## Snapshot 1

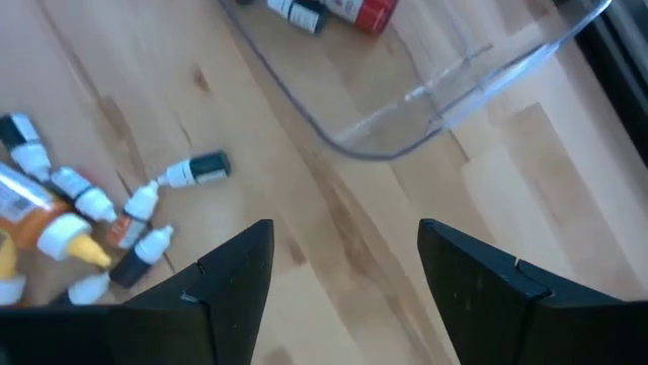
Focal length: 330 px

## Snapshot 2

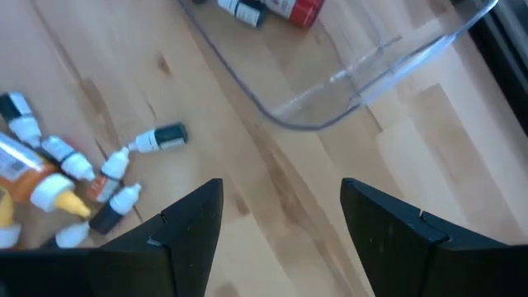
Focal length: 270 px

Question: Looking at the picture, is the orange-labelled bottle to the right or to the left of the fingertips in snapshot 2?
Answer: left

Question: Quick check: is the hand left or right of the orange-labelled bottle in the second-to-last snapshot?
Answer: right

